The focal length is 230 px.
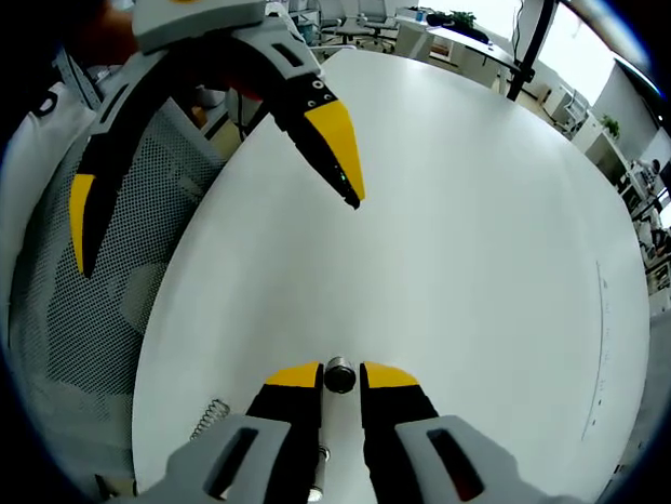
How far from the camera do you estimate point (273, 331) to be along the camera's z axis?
0.162m

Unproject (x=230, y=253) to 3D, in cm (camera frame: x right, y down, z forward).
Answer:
(-9.2, 0.1, 18.7)

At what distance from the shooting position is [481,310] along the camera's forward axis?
16.7cm

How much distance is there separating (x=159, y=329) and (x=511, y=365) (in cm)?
32.7

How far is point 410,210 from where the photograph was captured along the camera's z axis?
206 millimetres

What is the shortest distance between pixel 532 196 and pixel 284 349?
13.96 inches

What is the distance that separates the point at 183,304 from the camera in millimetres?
167

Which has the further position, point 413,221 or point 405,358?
point 413,221

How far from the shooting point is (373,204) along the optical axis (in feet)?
0.682

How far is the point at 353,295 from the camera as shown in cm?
17.4

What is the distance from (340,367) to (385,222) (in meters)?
0.134

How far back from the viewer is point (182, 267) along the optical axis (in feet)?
0.594

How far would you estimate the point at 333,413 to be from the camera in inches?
5.39

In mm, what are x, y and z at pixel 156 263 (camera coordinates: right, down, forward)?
(-193, 11, 190)

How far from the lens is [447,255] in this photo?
0.616ft

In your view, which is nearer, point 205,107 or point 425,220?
point 425,220

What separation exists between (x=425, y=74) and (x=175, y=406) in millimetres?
668

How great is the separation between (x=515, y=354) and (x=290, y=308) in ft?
0.690

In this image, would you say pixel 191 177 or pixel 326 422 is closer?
pixel 326 422

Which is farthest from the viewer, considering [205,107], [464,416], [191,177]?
[205,107]

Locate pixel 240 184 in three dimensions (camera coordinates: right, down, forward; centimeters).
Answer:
(-10.0, -7.1, 21.8)

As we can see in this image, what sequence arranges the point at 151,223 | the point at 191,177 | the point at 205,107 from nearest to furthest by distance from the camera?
1. the point at 151,223
2. the point at 191,177
3. the point at 205,107

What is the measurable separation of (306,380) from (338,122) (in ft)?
0.371
